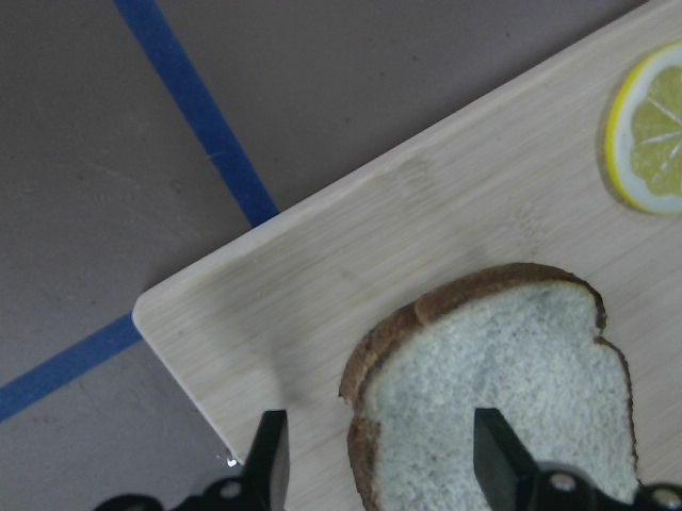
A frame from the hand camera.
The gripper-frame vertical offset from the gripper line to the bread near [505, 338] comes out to 30 millimeters up.
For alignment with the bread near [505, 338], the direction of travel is right.
